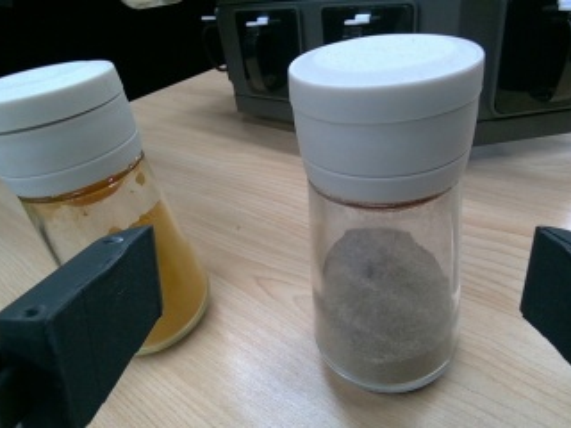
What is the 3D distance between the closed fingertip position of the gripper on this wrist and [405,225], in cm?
2.8

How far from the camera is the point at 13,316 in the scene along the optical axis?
61 mm

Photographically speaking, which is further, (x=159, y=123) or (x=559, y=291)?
(x=159, y=123)

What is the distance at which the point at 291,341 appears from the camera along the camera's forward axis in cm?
19.9

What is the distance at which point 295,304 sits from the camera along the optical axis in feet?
0.726

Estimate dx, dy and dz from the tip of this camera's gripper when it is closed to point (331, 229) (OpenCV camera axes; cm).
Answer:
(0.1, -0.3, 2.4)

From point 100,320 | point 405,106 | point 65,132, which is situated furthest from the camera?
point 65,132

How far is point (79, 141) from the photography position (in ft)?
0.498

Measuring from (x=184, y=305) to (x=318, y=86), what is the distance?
147 millimetres

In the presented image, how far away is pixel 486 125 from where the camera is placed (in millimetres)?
307

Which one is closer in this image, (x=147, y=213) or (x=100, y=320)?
(x=100, y=320)

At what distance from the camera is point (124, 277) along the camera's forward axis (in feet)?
0.264

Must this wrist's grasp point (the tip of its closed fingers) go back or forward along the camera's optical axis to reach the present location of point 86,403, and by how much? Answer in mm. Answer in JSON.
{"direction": "back", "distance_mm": 44}

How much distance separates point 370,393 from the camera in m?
0.167

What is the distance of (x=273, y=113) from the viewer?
42.7 cm

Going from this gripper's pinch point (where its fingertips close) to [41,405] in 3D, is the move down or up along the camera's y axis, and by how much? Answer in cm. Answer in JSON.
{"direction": "down", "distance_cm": 2.2}

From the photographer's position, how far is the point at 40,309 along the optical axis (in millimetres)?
63

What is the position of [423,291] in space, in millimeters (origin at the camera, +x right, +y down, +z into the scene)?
(51, 29, 140)

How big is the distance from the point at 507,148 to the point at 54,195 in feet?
1.116

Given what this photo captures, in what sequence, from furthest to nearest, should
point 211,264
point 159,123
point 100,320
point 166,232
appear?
point 159,123, point 211,264, point 166,232, point 100,320

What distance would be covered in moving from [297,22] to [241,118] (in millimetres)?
206

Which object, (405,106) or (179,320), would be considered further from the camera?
(179,320)

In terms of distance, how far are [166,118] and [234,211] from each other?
1.041ft

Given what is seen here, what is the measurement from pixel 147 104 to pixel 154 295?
0.627m

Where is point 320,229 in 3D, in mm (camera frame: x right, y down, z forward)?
(13, 6, 141)

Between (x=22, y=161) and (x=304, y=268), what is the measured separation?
156 millimetres

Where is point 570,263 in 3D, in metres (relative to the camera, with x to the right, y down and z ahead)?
(0.058, 0.010, 0.075)
